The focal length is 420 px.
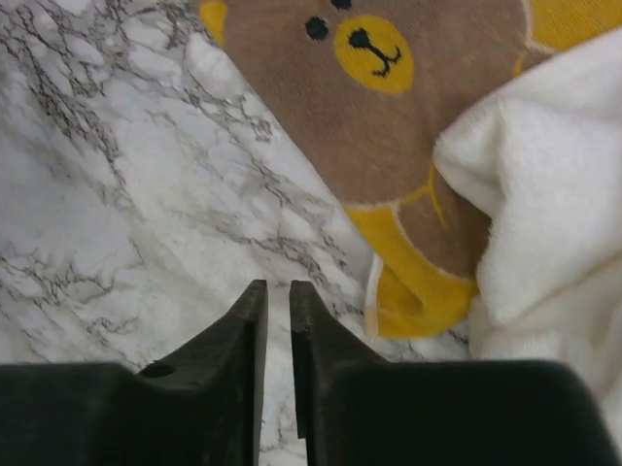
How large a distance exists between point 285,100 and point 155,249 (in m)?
0.112

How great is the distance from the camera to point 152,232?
0.242m

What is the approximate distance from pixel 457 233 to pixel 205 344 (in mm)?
163

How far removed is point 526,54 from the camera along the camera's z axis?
0.676 ft

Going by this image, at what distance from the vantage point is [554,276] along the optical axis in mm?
199

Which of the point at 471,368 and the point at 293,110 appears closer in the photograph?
the point at 471,368

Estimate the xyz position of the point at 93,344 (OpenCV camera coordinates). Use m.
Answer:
(-0.135, 0.069, 0.256)

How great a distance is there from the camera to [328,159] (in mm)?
217

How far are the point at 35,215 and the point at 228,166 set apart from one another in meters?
0.125

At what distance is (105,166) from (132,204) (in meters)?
0.027

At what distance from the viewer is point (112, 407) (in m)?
0.031

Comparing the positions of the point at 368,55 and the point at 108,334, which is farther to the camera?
the point at 108,334

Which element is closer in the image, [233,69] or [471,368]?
[471,368]

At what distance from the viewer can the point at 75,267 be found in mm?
251

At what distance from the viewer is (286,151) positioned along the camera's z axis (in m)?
0.226

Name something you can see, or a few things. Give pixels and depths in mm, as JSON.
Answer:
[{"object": "bare marble-patterned tabletop", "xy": [80, 243], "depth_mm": 248}, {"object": "cream-white fluffy towel", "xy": [585, 252], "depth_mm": 193}]

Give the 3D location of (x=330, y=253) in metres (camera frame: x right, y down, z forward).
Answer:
(0.011, 0.011, 0.231)

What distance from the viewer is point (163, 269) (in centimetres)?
24.4
